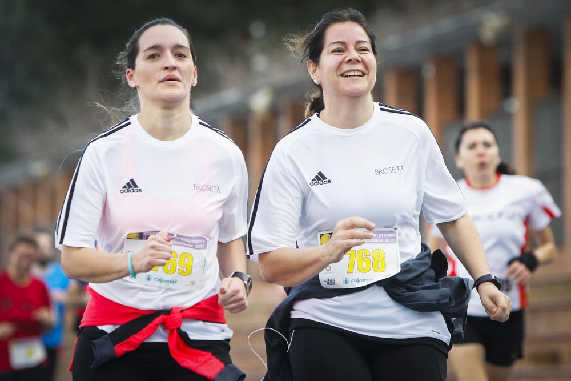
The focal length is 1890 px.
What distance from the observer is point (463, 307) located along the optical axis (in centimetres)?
788

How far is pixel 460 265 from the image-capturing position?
12945mm

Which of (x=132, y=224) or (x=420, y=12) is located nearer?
(x=132, y=224)

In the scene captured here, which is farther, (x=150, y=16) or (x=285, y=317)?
(x=150, y=16)

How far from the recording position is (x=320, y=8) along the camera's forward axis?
36844 mm

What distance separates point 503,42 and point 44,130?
88.3ft

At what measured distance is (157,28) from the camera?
845 centimetres

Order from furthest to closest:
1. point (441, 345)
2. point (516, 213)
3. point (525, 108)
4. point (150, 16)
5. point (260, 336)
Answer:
point (150, 16) > point (260, 336) > point (525, 108) > point (516, 213) > point (441, 345)

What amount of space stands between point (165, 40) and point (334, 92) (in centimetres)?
83

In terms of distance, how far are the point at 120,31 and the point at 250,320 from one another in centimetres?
1433

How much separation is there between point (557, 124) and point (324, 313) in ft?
62.9

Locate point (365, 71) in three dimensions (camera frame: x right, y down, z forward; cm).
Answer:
(34, -51, 801)

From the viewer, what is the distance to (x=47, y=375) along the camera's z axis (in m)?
18.2

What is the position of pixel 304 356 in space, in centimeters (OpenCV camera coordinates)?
(8, 67, 766)

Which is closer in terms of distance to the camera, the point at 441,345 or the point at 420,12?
the point at 441,345

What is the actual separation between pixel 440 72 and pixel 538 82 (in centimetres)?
342

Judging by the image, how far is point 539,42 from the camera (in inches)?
1068

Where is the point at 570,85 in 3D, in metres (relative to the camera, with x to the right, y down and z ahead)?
(3.69, -1.35, 24.42)

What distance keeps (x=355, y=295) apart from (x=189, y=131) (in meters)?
1.24

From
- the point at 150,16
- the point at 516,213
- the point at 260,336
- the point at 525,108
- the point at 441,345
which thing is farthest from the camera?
the point at 150,16

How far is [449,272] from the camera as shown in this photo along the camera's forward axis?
534 inches

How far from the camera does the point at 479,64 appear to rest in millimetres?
28578

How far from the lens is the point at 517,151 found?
1054 inches
